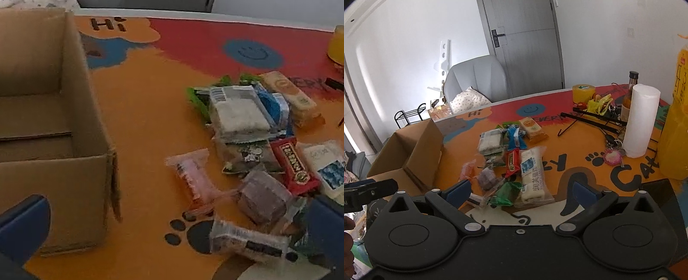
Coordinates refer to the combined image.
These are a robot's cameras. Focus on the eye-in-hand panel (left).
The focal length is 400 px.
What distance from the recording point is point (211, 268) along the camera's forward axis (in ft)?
0.96

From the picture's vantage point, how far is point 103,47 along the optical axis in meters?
0.52

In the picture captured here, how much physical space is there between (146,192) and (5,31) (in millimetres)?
201

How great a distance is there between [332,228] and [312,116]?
1.160 feet

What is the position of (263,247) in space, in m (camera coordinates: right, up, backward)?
(0.070, -0.084, -0.292)

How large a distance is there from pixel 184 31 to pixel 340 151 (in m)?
0.32

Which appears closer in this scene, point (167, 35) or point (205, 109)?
point (205, 109)

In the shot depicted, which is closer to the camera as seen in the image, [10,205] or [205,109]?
[10,205]

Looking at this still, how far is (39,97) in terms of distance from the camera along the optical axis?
0.40 meters

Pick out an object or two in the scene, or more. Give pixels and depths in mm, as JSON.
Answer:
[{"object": "colourful table mat", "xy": [142, 269], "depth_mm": 283}]

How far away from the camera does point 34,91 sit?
15.58 inches

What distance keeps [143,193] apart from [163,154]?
55 millimetres

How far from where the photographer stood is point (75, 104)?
0.33m

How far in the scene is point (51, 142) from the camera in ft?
1.16

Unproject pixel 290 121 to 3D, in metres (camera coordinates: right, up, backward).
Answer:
(0.133, 0.019, -0.427)

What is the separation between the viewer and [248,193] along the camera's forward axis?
1.070ft

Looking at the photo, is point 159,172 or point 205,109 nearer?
point 159,172

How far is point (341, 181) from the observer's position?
1.157 feet
